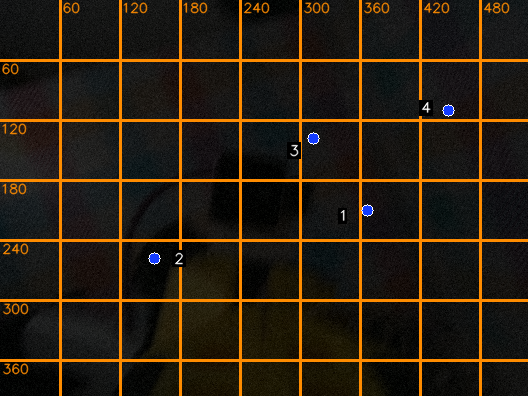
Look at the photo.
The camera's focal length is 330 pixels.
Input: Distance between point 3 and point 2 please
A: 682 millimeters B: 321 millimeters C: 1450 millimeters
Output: A
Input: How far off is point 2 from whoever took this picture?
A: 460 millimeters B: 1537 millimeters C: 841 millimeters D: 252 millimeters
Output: D
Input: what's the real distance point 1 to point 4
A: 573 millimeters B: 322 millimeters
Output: B
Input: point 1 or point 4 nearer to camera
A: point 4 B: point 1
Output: A
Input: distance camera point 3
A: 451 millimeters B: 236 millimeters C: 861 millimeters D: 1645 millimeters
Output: C
